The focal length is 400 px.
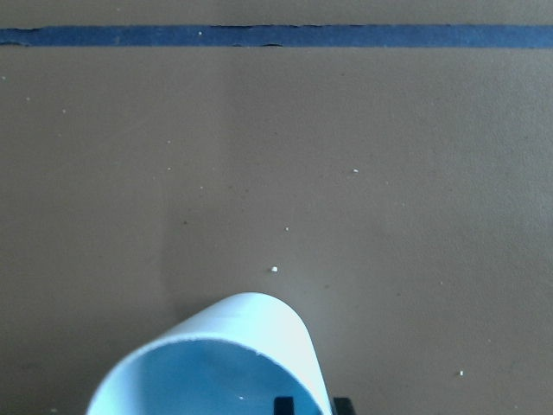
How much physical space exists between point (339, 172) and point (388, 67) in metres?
0.053

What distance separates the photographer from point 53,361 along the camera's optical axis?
0.690 ft

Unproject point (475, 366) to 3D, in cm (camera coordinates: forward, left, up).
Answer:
(19.0, -9.4, -7.6)

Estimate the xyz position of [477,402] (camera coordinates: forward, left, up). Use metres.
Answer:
(0.191, -0.096, -0.094)

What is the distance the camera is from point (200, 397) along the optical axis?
0.183 meters

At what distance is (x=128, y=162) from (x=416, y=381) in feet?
0.583

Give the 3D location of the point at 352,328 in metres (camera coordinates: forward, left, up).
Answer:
(0.194, -0.037, -0.059)

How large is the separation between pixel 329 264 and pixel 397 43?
0.108 meters

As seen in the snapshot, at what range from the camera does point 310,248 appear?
0.194m

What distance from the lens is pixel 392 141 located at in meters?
0.187

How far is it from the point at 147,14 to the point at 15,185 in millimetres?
110

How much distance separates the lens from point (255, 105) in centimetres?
19.2

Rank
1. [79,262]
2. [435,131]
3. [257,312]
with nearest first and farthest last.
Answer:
1. [257,312]
2. [435,131]
3. [79,262]

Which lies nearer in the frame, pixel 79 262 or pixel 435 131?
pixel 435 131

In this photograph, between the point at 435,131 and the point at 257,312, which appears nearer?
the point at 257,312

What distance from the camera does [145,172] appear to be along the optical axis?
19.9 centimetres

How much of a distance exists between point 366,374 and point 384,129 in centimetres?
11.9

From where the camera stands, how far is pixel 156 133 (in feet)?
0.647

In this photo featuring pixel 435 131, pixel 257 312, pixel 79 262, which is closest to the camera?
pixel 257 312

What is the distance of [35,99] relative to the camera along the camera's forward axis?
202 millimetres

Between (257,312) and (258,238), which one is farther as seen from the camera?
(258,238)

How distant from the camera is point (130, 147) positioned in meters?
0.199

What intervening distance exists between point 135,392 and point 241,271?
2.91 inches
